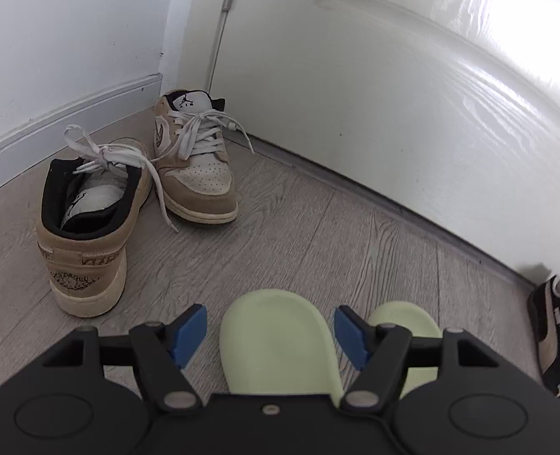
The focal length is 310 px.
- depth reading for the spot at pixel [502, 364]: 6.3 cm.
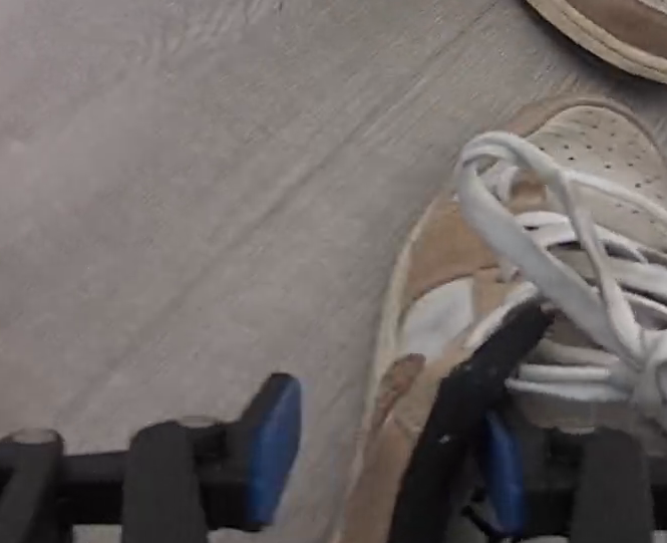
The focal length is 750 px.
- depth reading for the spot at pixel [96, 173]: 26.1 cm.
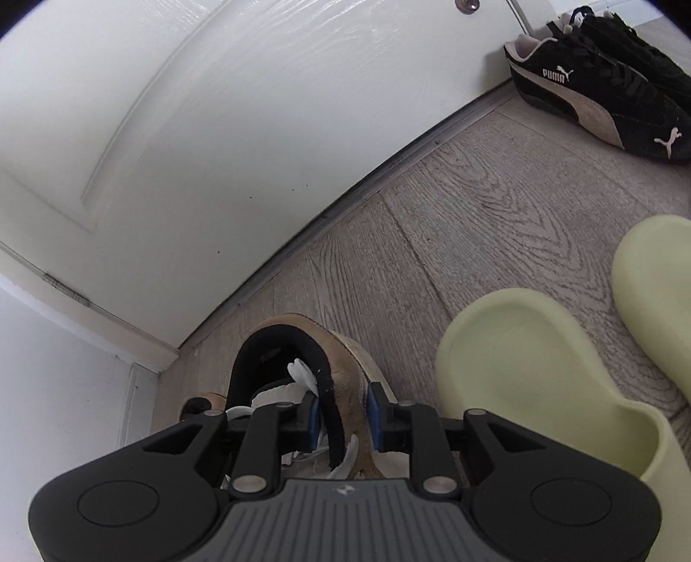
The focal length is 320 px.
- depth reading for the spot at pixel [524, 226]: 22.1 cm.
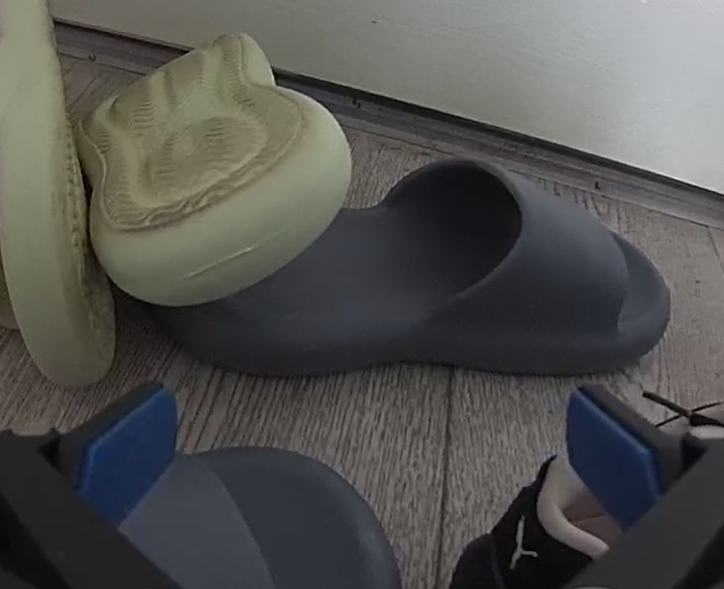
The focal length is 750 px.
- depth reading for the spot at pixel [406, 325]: 32.7 cm.
